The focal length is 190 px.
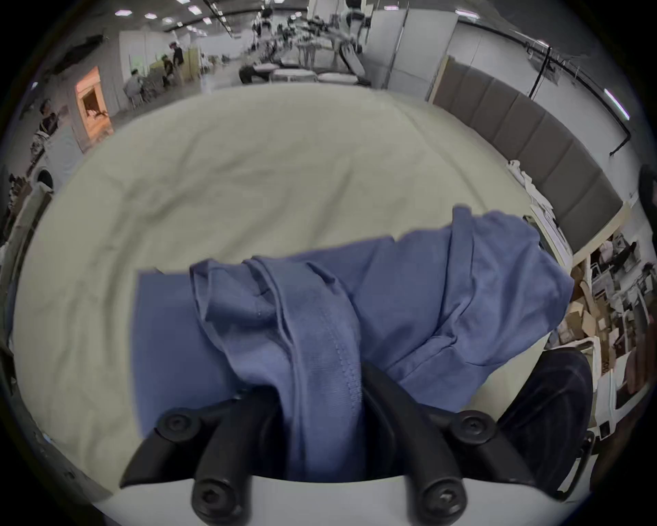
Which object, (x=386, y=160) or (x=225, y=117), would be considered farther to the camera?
(x=225, y=117)

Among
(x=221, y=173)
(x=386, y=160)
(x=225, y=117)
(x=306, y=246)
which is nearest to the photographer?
(x=306, y=246)

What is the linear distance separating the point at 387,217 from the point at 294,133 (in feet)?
0.706

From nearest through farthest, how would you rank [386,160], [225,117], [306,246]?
[306,246], [386,160], [225,117]

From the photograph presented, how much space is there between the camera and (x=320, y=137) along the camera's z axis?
267 millimetres

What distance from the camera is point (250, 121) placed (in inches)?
11.48

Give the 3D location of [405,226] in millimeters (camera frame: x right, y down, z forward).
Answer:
(80, -39, 190)

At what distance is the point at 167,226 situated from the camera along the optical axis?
154 millimetres

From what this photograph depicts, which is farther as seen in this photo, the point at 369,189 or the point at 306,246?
the point at 369,189

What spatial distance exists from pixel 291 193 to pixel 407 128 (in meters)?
0.366

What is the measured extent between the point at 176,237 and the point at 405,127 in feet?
1.600

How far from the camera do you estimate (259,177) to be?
0.201 metres

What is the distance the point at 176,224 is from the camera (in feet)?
0.513

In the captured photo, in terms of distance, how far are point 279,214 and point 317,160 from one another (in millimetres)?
109

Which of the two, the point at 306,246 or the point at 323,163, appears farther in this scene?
the point at 323,163

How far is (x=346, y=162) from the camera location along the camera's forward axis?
0.770 ft

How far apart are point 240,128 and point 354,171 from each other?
232mm

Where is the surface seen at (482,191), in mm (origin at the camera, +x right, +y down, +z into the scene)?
(285, -134, 271)

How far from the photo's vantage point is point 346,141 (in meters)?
0.269

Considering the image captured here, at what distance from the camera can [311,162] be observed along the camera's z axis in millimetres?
225

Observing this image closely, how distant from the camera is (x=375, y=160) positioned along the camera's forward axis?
249 millimetres

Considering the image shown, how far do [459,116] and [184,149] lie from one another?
1203mm

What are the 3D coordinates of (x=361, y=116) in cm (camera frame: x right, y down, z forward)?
(7.5, -33.5, 35.5)
